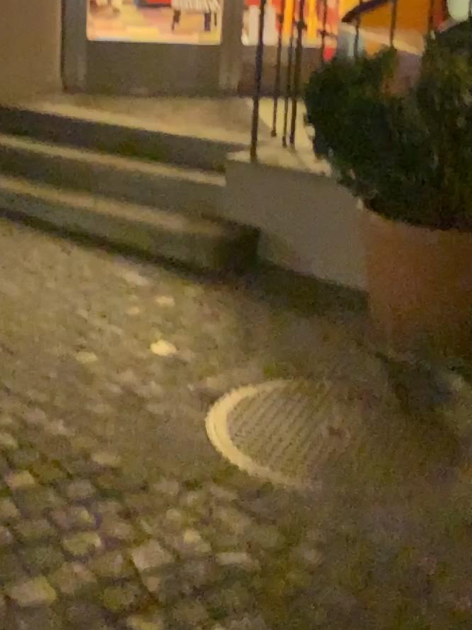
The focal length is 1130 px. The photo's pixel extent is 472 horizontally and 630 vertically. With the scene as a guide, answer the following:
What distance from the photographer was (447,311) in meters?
3.70

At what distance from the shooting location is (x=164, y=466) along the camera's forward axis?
296 cm

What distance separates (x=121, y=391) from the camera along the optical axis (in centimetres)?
339

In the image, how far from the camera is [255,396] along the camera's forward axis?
343cm

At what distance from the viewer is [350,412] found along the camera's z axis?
3.40 meters

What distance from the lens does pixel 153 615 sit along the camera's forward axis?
2342mm

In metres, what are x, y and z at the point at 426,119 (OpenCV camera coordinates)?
(0.63, -0.64, 3.71)

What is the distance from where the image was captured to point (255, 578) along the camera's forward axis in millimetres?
2516

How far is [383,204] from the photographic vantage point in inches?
147

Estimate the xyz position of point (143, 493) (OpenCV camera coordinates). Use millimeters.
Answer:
(-229, 433, 2819)

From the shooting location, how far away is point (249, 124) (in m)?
4.67

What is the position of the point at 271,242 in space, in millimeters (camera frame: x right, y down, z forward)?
(142, -294, 4548)
